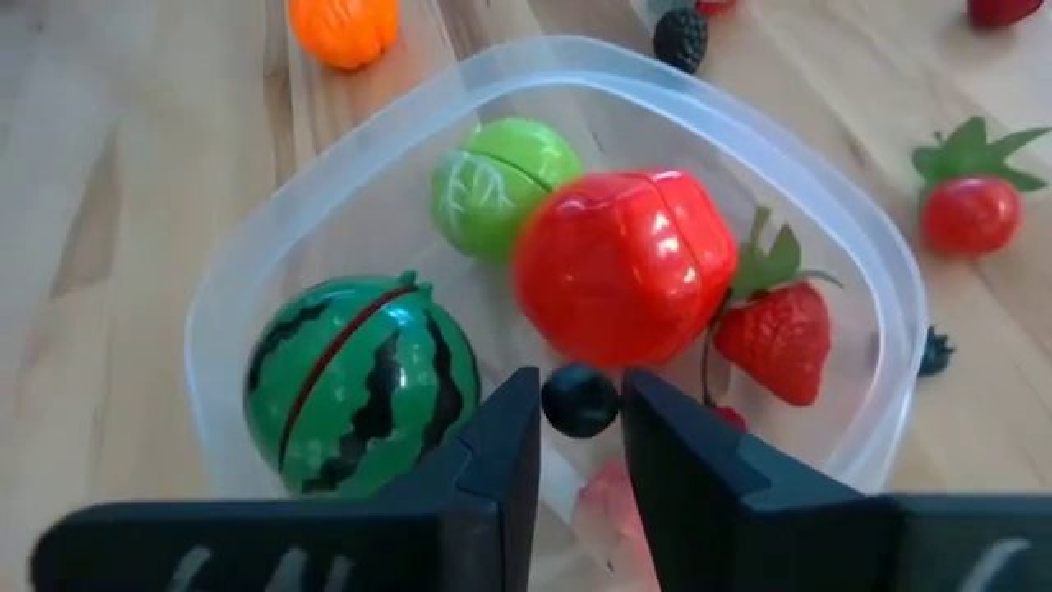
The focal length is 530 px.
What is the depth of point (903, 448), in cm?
14.6
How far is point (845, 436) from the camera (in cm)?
15.0
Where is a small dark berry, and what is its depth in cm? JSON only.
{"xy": [579, 400], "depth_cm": 9.9}
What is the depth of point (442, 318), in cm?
13.6
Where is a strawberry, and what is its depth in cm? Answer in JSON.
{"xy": [775, 337], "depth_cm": 14.5}
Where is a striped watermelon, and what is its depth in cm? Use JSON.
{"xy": [362, 387], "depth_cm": 11.9}
